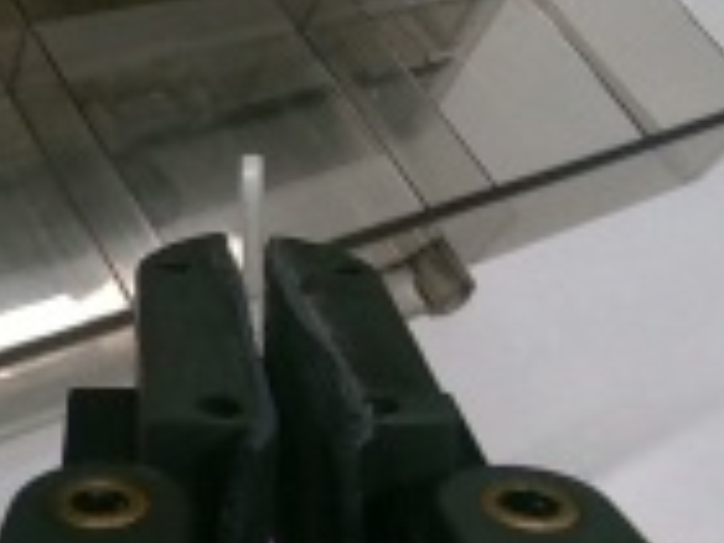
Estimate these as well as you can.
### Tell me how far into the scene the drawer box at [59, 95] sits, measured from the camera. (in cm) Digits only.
21.2

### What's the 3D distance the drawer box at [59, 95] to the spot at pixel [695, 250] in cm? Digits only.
23.5

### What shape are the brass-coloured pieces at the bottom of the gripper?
They are round rings with a dark centre.

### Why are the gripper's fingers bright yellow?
They aren't yellow; they're black.

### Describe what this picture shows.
A black gripper holds a thin white stick in front of a transparent, smoky plastic container on a pale surface.

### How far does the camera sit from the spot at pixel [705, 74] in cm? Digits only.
26.3

